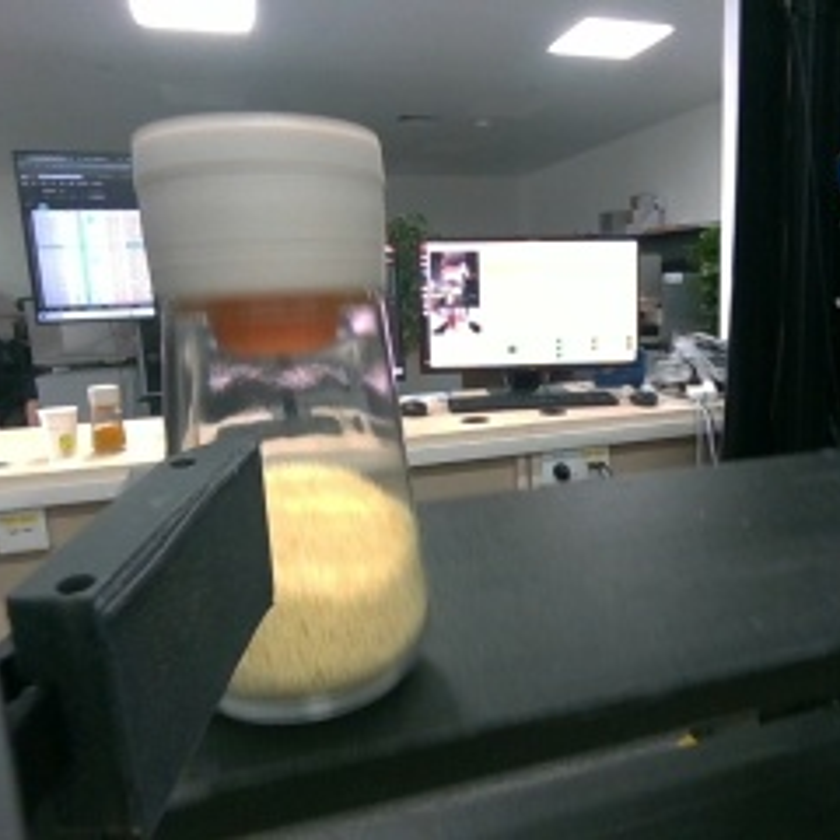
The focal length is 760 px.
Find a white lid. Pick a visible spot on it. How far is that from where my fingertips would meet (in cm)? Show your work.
Where the fingertips would meet: at (569, 464), depth ≈ 11.2 cm
White lid: at (260, 208), depth ≈ 15.6 cm
Forward = object depth − fingertip depth = 15.6 − 11.2 = 4.4 cm
Right of the fingertips ≈ -5.9 cm
Down from the fingertips ≈ -5.0 cm
Total distance = √(forward² + right² + down²) = √(4.4² + (-5.9)² + (-5.0)²) = 8.9 cm
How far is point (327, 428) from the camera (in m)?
0.164
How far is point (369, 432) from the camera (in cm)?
17.1
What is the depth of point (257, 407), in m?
0.160
